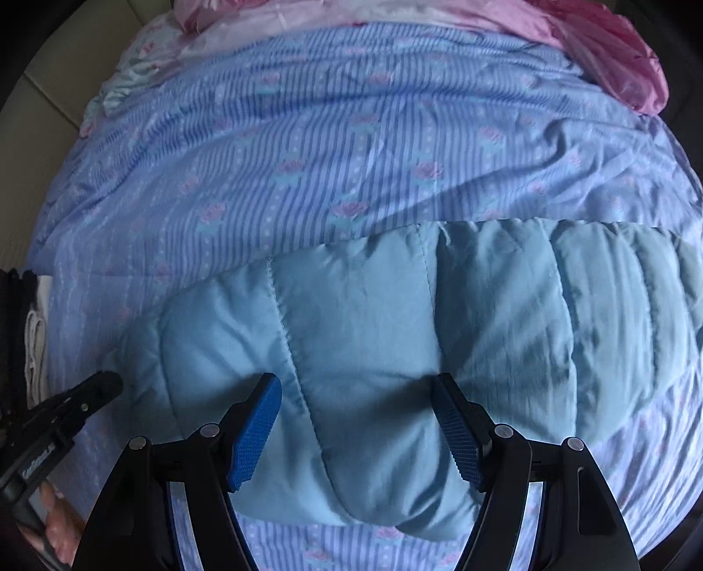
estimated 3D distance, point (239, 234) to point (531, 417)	8 inches
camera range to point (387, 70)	7 inches
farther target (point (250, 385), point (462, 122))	Point (462, 122)
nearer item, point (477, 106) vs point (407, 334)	Point (407, 334)
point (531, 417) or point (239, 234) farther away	Point (239, 234)
